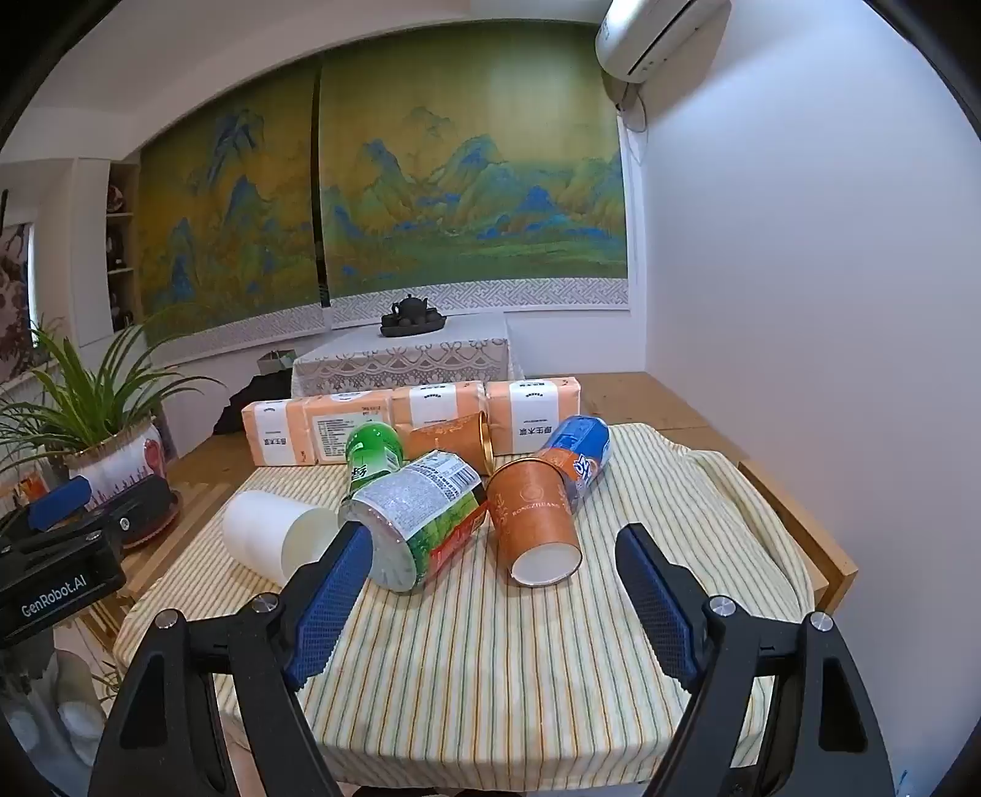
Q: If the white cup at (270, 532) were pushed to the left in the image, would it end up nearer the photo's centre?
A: no
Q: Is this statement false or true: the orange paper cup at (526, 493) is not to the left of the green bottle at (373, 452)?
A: true
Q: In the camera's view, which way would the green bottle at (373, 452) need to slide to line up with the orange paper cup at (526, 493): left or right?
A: right
